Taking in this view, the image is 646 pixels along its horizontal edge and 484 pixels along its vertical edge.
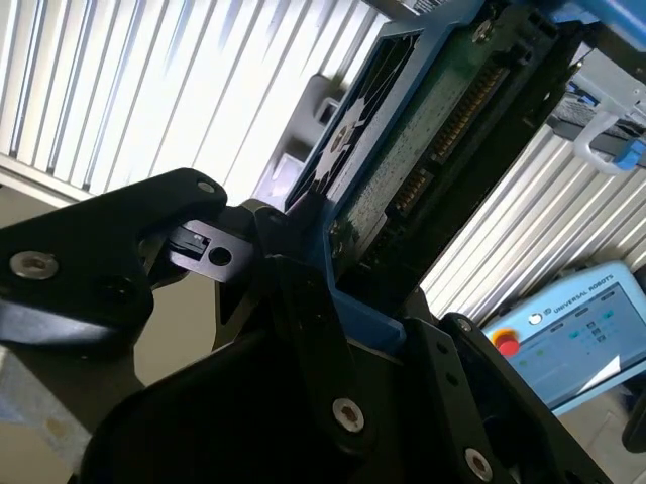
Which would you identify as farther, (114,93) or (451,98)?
(114,93)

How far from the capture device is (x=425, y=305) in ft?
0.420

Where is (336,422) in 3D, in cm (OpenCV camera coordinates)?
(0.2, 2.9, 6.4)

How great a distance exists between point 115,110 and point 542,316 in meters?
0.565

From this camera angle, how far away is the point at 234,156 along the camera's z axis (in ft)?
1.479

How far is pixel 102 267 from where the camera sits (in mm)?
73

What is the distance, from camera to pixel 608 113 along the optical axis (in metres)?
0.284

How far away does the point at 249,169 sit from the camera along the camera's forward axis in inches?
18.04

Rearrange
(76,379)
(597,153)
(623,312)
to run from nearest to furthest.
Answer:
(76,379), (597,153), (623,312)

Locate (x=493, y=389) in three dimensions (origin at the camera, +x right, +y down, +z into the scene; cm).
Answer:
(4.5, 4.0, 10.5)

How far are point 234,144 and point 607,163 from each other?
351 millimetres

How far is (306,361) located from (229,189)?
0.419 metres

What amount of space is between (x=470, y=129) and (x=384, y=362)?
0.207ft

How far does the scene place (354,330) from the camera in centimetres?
10.8

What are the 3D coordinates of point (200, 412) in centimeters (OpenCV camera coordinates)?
(-1.9, 2.8, 6.4)

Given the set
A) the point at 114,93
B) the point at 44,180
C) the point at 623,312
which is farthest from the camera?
the point at 623,312

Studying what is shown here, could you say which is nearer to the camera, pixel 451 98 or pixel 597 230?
pixel 451 98

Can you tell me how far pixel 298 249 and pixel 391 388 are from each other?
4.8 centimetres

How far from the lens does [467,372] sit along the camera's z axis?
0.368 ft

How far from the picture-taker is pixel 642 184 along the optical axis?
0.466 meters

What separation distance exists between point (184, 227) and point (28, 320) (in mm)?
48

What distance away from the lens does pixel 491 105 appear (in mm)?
100

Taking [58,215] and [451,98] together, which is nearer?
[58,215]
